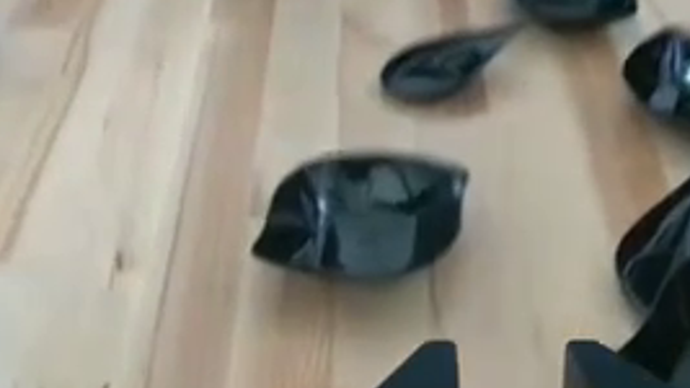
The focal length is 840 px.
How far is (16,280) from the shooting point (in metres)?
0.404

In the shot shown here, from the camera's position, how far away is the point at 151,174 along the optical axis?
45.8 cm

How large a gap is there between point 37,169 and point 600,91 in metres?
0.322

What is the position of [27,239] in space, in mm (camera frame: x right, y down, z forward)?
(-153, 23, 425)

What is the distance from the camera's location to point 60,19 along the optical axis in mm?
583

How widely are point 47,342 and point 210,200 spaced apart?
4.21 inches

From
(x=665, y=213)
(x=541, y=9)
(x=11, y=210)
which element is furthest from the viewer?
(x=541, y=9)

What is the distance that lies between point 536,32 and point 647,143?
0.128 m

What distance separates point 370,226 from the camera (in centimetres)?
38.0

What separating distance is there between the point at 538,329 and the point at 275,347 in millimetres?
116

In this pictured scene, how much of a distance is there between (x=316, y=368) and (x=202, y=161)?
0.509ft

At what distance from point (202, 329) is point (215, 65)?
0.692 ft

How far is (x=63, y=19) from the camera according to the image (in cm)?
58.3

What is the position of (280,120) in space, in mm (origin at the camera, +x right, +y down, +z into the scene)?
(-35, -42, 489)

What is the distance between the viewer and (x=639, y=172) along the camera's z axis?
0.440 meters

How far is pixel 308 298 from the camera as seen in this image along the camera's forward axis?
1.263ft

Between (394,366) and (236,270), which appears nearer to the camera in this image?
(394,366)

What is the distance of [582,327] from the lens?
1.191 ft

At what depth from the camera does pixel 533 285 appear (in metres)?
0.383

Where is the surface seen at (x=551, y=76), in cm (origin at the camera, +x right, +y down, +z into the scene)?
(12.8, -7.2, 51.0)

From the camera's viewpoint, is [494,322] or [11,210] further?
[11,210]

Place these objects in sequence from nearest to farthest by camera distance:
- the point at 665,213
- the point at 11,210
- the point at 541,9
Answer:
1. the point at 665,213
2. the point at 11,210
3. the point at 541,9

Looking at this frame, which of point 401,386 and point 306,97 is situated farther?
point 306,97
